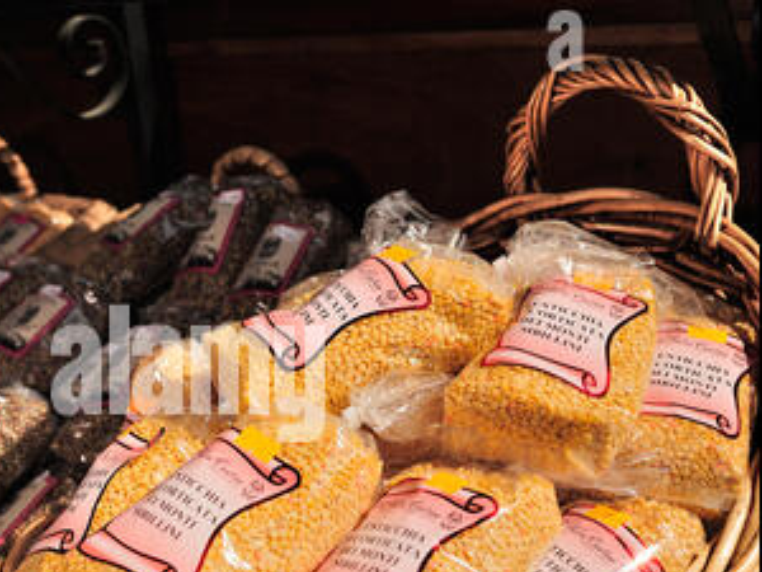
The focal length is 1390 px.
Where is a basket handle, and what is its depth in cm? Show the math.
Location: (659, 105)
Edge pixels: (529, 100), (737, 163)
Apparent size = √((737 − 529)² + (163 − 100)²) = 217 px
Physical size ≈ 10.8 cm
Distance from the camera = focal length × physical size / apparent size = 1390 × 10.8 / 217 = 69.2 cm
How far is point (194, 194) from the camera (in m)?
0.96
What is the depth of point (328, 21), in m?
0.94
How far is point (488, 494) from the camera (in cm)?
64.5
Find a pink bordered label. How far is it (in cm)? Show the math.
Location: (191, 512)
Edge pixels: (113, 565), (275, 446)
Apparent size = √((275 − 113)² + (565 − 446)²) = 201 px
Physical size ≈ 9.0 cm
Distance from the camera = focal length × physical size / apparent size = 1390 × 9.0 / 201 = 62.2 cm
